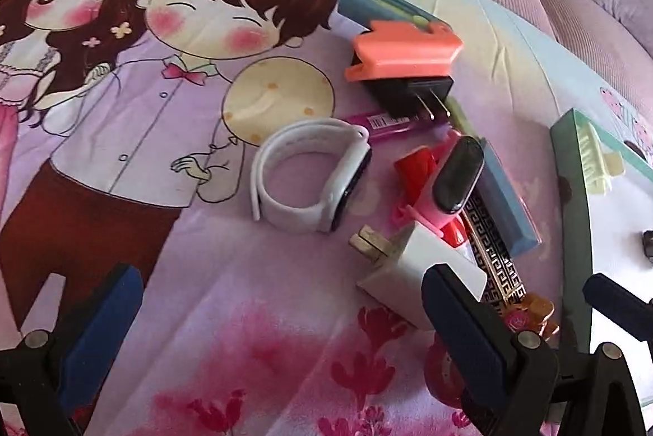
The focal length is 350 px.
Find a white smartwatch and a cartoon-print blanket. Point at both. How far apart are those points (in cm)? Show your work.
White smartwatch: at (336, 137), depth ≈ 16.6 cm
Cartoon-print blanket: at (77, 114), depth ≈ 16.5 cm
Offset in the image plane ≈ 13.9 cm
Depth offset = 16.6 - 16.5 = 0.1 cm
Distance = sqrt(offset in the image plane^2 + depth offset^2) = sqrt(13.9^2 + 0.1^2) = 13.9 cm
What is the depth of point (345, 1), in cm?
18.7
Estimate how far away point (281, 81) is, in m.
0.196
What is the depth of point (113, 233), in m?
0.141
